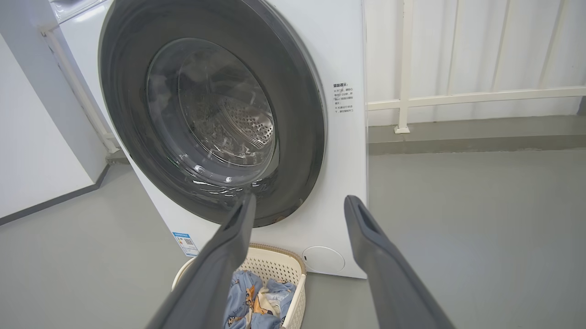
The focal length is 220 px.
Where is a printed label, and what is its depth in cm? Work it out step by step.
Position in the image: (342, 89)
Endpoints: (342, 82), (343, 113)
Size in pixels = √((343 − 342)² + (113 − 82)²) = 31 px
Actual size ≈ 4.6 cm
Distance from the camera = focal length × actual size / size in pixels = 220 × 4.6 / 31 = 32.6 cm
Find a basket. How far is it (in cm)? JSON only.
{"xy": [271, 262], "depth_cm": 55.8}
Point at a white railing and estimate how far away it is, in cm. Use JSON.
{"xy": [405, 102], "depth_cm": 103.5}
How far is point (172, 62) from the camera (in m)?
0.422
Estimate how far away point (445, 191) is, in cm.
81.5
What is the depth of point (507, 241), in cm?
58.0
